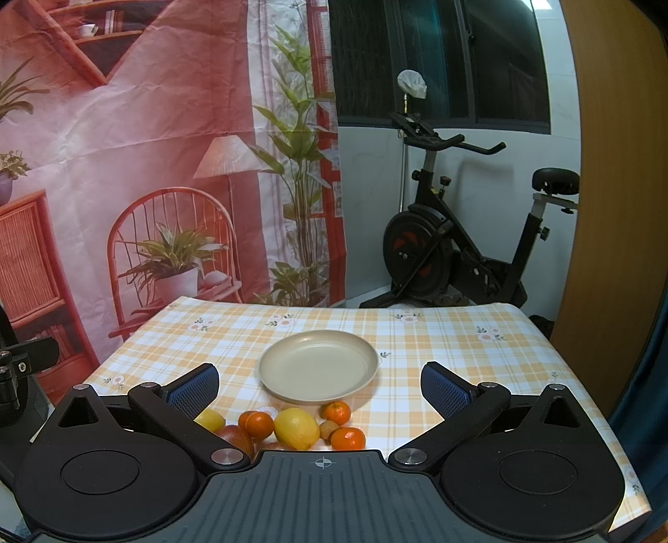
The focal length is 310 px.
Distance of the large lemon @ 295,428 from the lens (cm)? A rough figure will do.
35 centimetres

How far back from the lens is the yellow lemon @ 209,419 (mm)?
368 millimetres

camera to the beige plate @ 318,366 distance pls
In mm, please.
526 millimetres

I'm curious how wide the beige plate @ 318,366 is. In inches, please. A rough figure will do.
8 inches

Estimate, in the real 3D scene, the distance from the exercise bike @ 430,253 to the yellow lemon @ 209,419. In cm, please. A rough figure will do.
133 centimetres

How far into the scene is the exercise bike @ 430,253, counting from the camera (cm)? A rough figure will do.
145 centimetres

